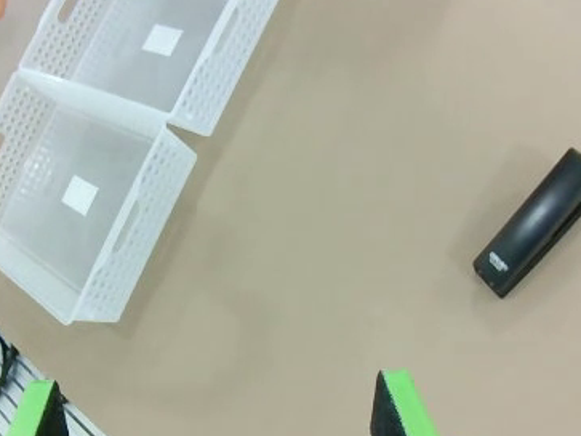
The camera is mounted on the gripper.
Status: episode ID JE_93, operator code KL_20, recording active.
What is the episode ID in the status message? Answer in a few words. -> JE_93
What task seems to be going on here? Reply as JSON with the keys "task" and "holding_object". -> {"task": "probably picking up an item and placing it in a container", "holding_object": false}
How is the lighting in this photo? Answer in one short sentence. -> The scene is brightly and fairly evenly lit, with soft shadows.
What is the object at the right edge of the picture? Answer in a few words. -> A black stapler
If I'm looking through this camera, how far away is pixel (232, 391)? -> 49.6 cm.
